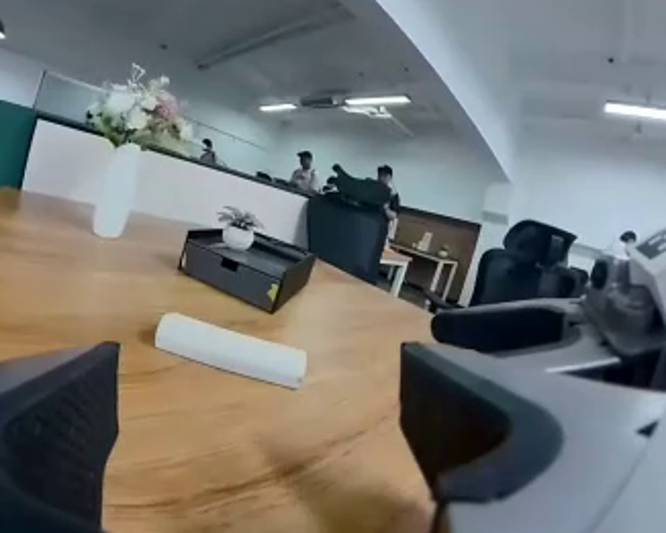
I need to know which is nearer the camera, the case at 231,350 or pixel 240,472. Pixel 240,472
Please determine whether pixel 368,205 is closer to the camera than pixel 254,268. No
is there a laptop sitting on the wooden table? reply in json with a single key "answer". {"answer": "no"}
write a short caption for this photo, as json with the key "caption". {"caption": "a wooden office table with a vase of flowers, a small potted plant on a dark box, and a long white object"}
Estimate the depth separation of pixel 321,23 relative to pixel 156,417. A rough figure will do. Approx. 114 inches
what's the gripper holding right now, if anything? nothing, it's empty
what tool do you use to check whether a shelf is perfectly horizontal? a spirit level
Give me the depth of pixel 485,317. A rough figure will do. Approx. 9 inches
